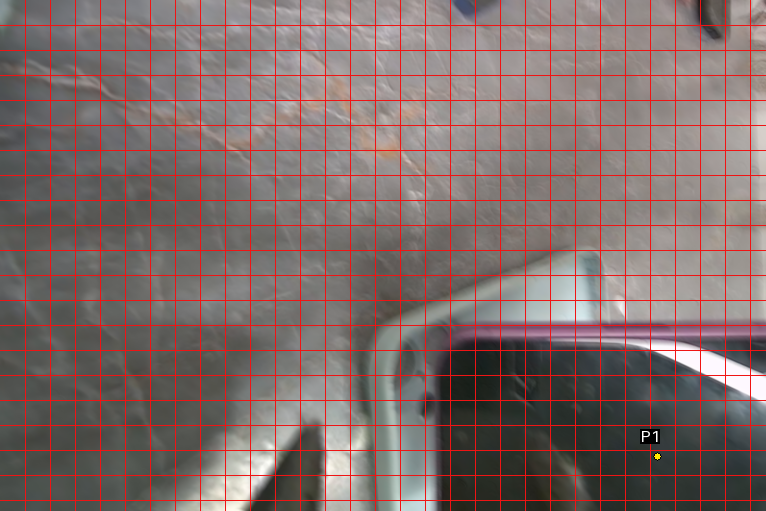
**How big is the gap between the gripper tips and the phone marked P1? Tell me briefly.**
My estimate: 2.6 in.

